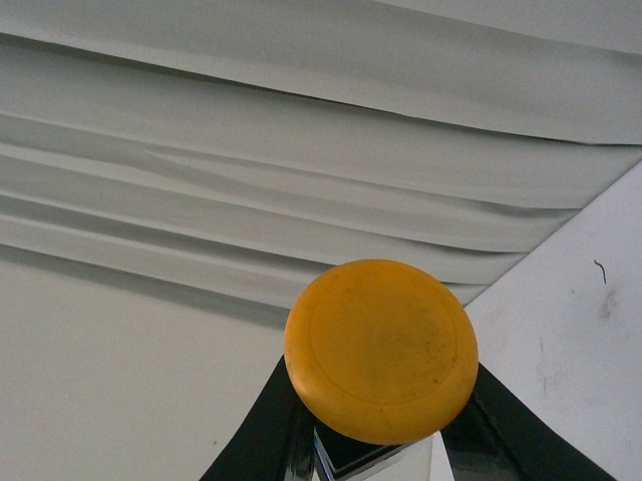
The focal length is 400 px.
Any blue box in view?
no
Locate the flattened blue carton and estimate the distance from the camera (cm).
I can't tell, because I don't see any flattened blue carton.
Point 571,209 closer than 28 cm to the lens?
no
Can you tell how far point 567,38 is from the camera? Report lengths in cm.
Depth: 26.3 cm.
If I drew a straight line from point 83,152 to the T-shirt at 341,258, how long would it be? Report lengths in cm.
I don't see any T-shirt in this image.
